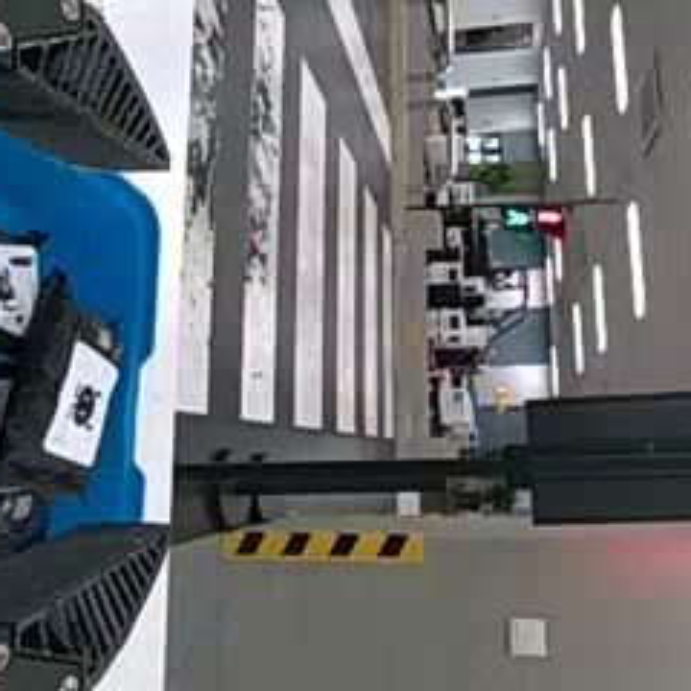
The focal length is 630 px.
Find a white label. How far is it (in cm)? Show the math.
Position in the image: (73, 439)
Edge pixels: (66, 460), (99, 355)
Apparent size = √((99 − 66)² + (460 − 355)²) = 110 px
True size ≈ 6.6 cm
Distance = focal length × true size / apparent size = 630 × 6.6 / 110 = 37.8 cm
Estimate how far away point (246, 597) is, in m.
2.40
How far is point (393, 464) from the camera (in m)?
1.67
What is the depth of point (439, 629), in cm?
227.1
